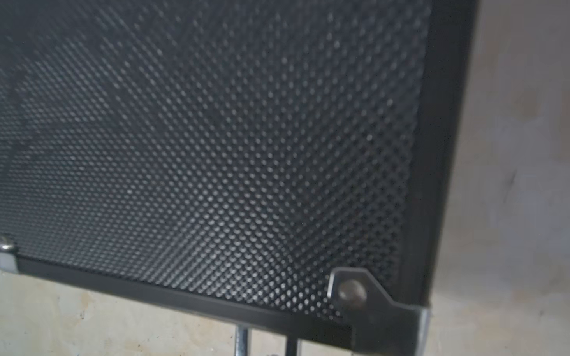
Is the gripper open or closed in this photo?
It isn't possible to tell, because no gripper can be clearly made out in the photo.
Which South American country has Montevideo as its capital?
Uruguay
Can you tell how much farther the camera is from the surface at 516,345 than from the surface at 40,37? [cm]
about 3cm
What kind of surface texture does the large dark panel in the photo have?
It is covered in a regular pattern of small raised bumps or dimples.
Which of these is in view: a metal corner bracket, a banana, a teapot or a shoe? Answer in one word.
Bracket
